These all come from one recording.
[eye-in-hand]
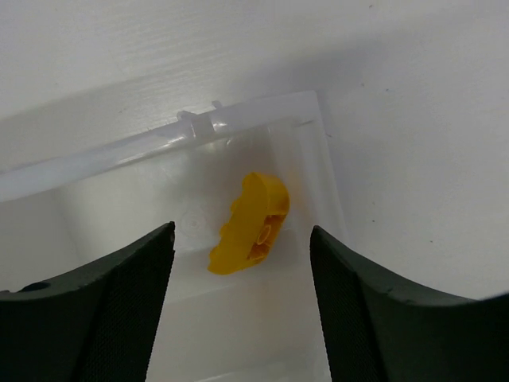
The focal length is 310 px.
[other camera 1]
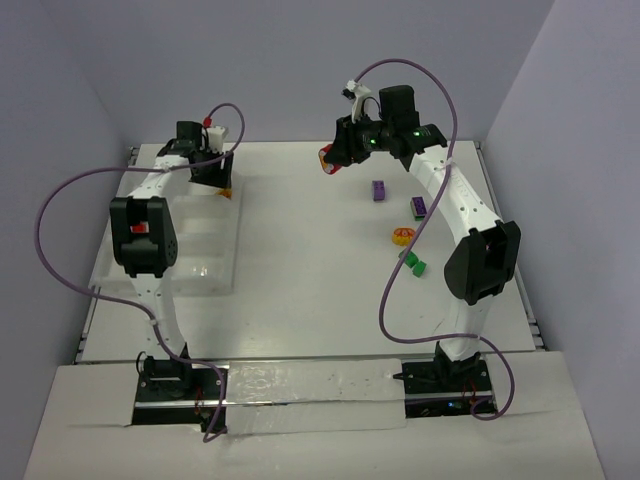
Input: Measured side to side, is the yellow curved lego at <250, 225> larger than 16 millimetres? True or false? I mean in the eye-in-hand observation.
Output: true
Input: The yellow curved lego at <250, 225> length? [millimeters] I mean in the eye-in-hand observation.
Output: approximately 60 millimetres
